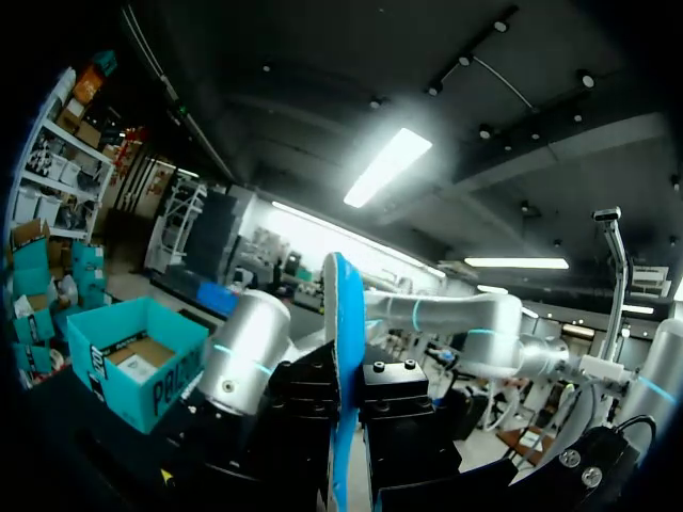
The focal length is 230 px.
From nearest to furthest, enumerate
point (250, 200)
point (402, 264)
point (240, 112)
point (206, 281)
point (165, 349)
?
point (165, 349)
point (206, 281)
point (240, 112)
point (250, 200)
point (402, 264)

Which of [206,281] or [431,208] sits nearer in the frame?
[206,281]

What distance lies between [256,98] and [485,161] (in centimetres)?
285.3

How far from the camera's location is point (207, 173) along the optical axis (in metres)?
3.960

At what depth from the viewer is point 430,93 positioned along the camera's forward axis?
1.493 m

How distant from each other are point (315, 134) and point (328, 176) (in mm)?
1049

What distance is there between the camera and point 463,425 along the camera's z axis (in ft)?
5.055

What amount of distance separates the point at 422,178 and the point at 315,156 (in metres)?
1.663

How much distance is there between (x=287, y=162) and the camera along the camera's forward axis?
3.715 meters

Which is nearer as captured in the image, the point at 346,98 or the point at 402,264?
the point at 346,98

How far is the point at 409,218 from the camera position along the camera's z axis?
4203mm

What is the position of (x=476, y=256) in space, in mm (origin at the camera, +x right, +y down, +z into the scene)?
(2696, -120, 4203)

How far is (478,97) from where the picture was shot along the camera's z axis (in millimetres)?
1333

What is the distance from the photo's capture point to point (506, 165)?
5.288ft

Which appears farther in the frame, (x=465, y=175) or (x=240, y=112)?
(x=240, y=112)

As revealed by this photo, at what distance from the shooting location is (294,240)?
15.700 ft

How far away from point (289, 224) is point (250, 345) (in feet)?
15.542

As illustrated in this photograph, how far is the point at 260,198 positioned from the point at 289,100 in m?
2.870

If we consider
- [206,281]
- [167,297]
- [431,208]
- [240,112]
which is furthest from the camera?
[431,208]

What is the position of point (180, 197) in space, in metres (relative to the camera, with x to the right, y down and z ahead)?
(-3.457, -1.333, 3.587)

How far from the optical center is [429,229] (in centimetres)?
432.0

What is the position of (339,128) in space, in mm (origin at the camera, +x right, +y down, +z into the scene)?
(-101, -1656, 2445)

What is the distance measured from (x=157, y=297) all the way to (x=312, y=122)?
2565mm
